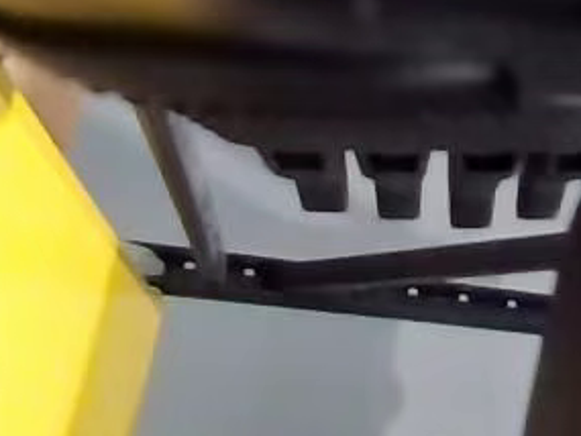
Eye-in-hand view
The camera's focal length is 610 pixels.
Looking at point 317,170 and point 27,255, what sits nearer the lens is point 317,170.
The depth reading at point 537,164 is 8 centimetres.
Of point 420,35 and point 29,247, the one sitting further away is point 29,247.
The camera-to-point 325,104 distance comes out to 6 centimetres.
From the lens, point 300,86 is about 6 centimetres away.
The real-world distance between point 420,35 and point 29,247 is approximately 33 centimetres.
